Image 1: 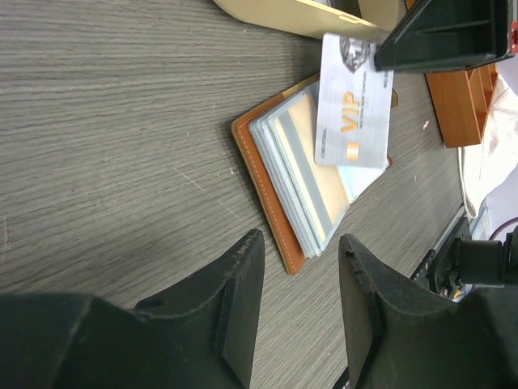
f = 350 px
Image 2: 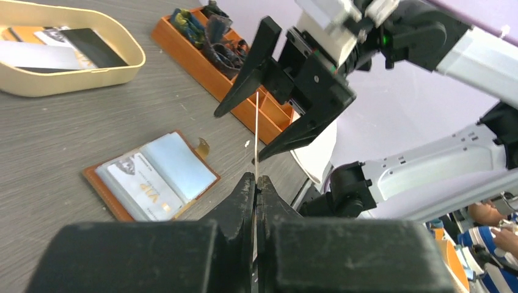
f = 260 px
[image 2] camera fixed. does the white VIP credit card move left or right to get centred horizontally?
right
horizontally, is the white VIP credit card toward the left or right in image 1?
right
